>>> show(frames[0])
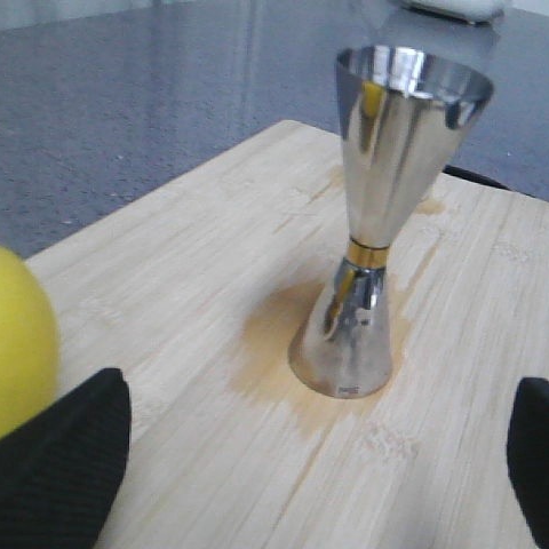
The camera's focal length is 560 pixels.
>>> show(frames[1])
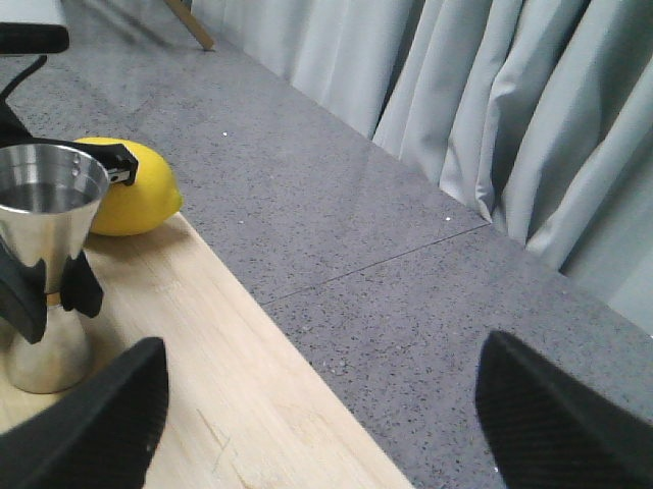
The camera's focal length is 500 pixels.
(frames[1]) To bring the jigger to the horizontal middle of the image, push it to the right.
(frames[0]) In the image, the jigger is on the right.
